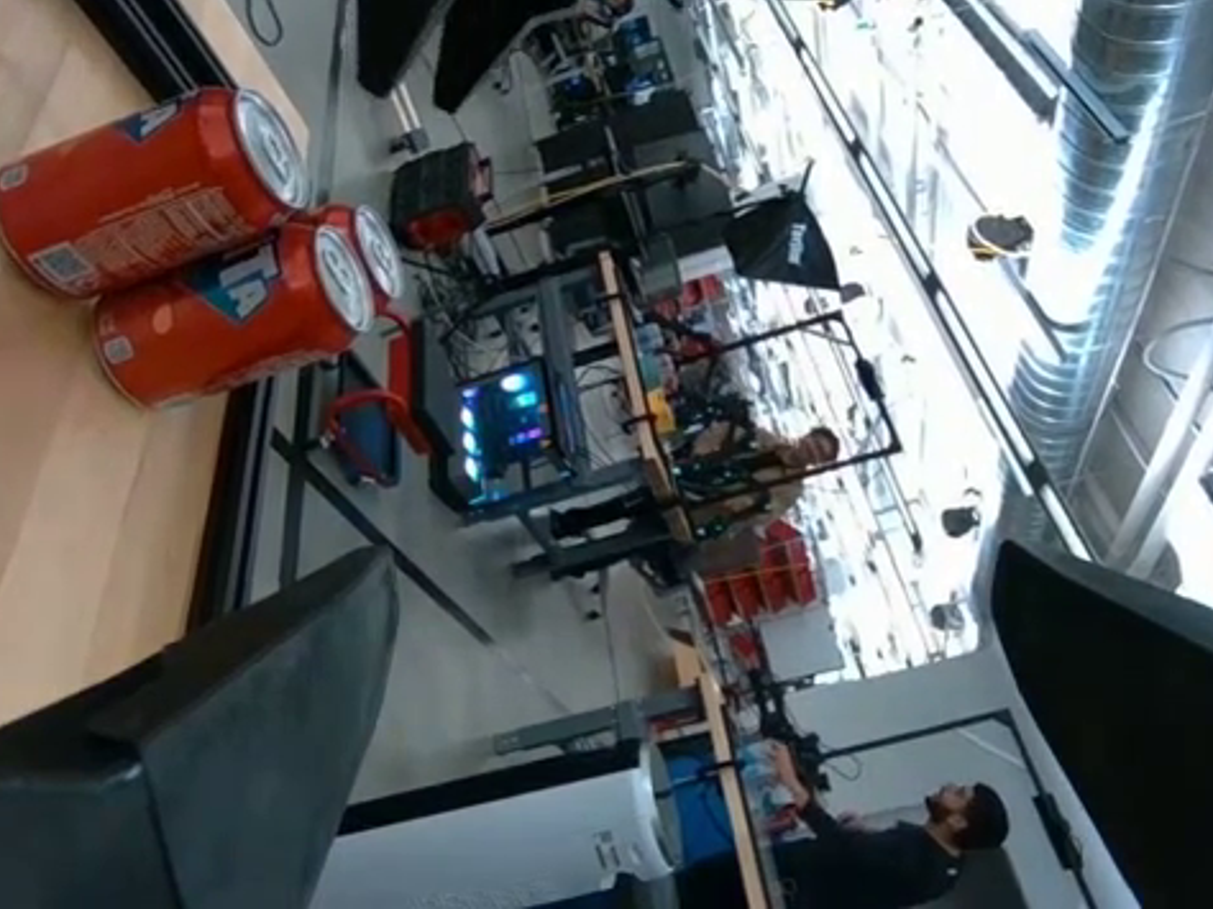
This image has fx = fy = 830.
[request] What depth does the camera see the red can located at (177,231) at, in inches? Use a full sentence.
[reply] In this image, the depth of the red can located at (177,231) is roughly 14.5 inches.
[request] What size is the red can located at (177,231) along its longest edge, in inches? Use a full sentence.
[reply] Taking its longest dimension, the red can located at (177,231) measures about 5.2 inches.
